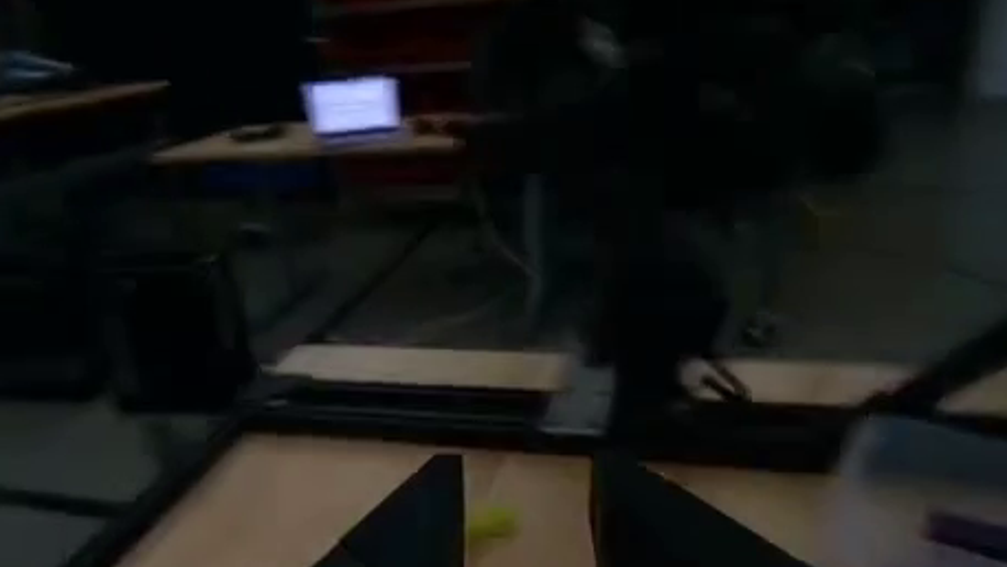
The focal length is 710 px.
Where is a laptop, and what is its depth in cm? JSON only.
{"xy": [352, 106], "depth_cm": 265.5}
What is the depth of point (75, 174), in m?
3.169
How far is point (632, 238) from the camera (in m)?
0.503
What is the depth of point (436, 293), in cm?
309.9
